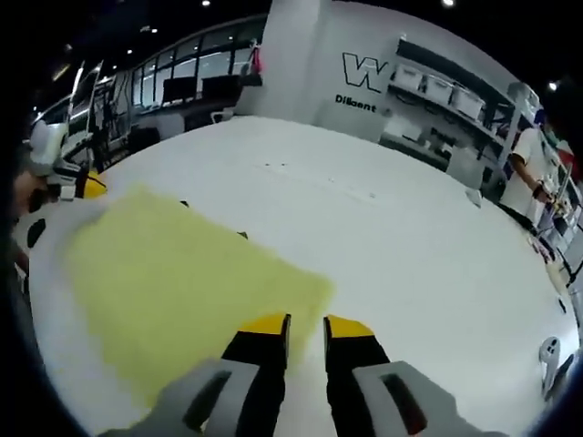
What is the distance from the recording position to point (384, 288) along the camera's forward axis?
0.196 m

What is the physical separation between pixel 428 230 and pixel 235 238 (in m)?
0.326

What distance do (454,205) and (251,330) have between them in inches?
23.84

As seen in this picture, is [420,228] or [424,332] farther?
[420,228]

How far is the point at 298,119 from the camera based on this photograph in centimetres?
235.1

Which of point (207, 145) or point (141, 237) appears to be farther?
point (207, 145)

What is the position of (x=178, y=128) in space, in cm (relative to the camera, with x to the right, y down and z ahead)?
(-135.6, -108.0, 157.2)

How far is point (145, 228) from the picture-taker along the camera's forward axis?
0.659 ft

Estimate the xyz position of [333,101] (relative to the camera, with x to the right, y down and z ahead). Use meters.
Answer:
(0.413, -1.646, 2.095)

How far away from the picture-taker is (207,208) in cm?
25.9

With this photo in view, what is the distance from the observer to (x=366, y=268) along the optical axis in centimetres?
21.7

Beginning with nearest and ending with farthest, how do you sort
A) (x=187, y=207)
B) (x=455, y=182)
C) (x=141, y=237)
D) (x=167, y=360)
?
(x=167, y=360), (x=141, y=237), (x=187, y=207), (x=455, y=182)

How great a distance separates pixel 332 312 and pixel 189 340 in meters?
0.133

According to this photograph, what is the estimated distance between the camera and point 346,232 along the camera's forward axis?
0.262 meters

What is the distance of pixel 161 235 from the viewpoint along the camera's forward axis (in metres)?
0.200

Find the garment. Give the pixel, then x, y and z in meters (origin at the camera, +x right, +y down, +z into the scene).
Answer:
(182,282), at (-0.120, 0.055, 0.160)

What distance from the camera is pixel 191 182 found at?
308mm

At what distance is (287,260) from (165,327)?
14.7 centimetres
